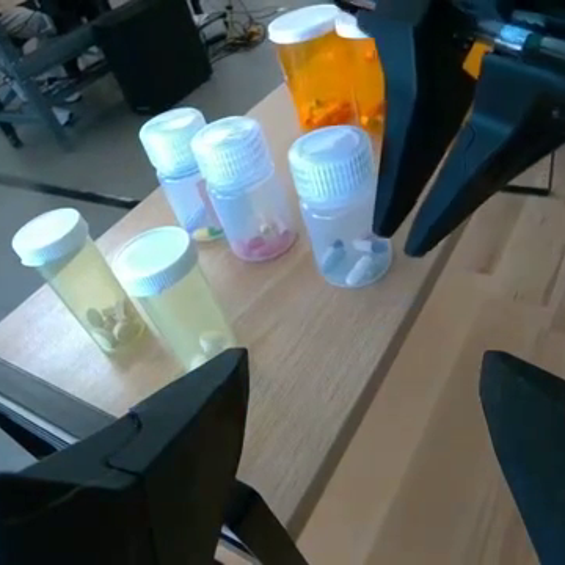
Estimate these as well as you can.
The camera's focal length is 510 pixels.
- Counting sideways only, which of the white cap located at (54, 236) or the yellow-green medicine bottle located at (156, 264) sits farther from the left side of the frame?
= the yellow-green medicine bottle
- Would a person facing the camera need to reach to their right to get the yellow-green medicine bottle located at (156, 264)?
= yes
- Suppose a check flags an error unless the white cap located at (54, 236) sits left of the gripper from the camera's view. Would the check pass?
= yes
